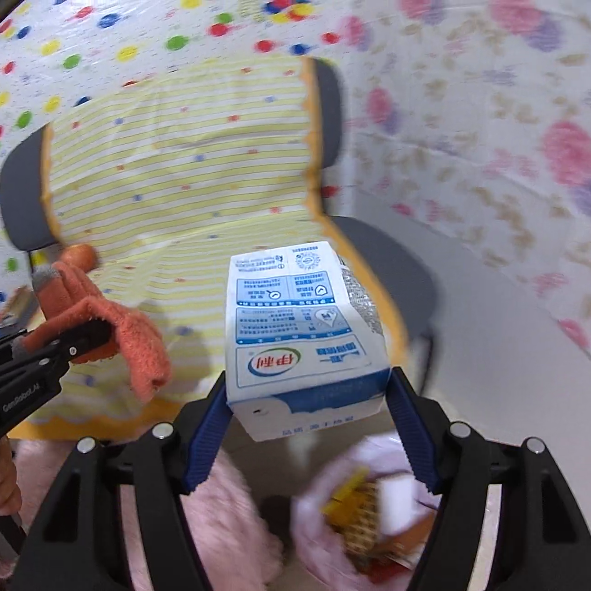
[INFO] the white-and-blue milk carton width, estimated: 2.7in
[INFO] distance between the white-and-blue milk carton located at column 302, row 328 and the pink trash bag located at column 365, row 509: 17.1in
